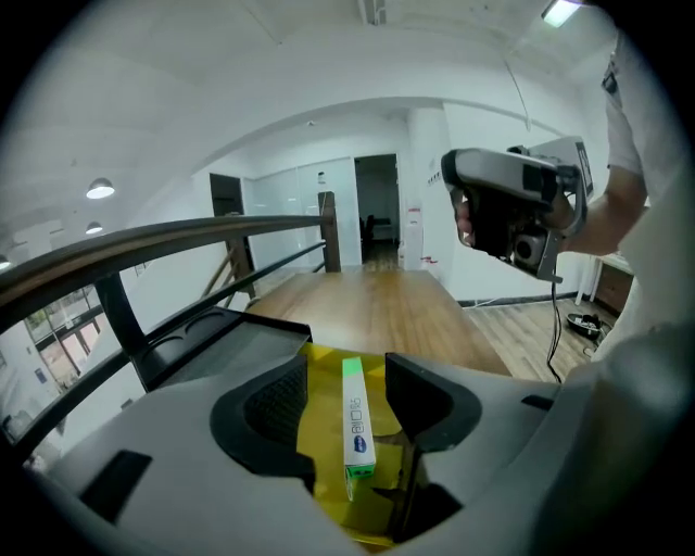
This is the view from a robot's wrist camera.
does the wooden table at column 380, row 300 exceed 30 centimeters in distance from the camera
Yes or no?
Yes

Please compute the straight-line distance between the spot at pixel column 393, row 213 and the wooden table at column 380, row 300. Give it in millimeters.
About 5692 millimeters

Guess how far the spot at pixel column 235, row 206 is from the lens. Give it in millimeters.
About 5326 millimeters

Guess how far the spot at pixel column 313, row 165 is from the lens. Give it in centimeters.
About 365.3 centimeters

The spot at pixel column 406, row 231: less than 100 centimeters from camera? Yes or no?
No

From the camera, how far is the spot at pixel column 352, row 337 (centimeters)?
About 33.2 centimeters

